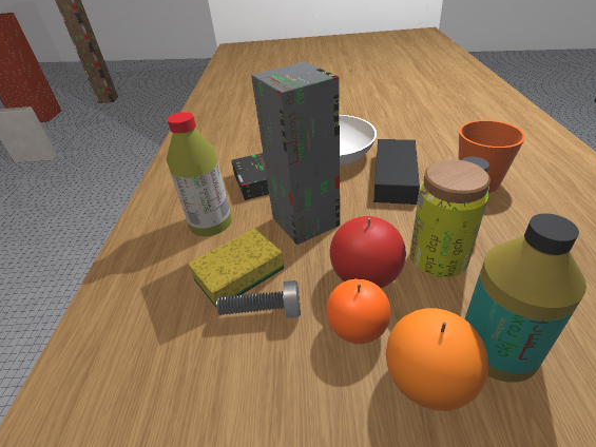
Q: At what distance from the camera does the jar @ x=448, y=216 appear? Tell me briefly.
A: 14.4 inches.
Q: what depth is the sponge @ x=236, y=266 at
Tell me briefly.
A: Estimated at 16.7 inches.
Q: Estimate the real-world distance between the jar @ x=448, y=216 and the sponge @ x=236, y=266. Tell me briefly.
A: Straight line: 9.1 inches.
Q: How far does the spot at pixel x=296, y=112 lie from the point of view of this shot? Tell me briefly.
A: Roughly 15.0 inches.
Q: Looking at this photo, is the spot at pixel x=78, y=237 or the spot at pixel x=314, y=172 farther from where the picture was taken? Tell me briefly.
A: Farther: the spot at pixel x=78, y=237
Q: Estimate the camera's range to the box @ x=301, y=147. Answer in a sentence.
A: Its depth is about 16.0 inches.
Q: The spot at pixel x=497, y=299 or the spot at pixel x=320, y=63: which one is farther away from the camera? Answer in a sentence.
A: The spot at pixel x=320, y=63 is farther.
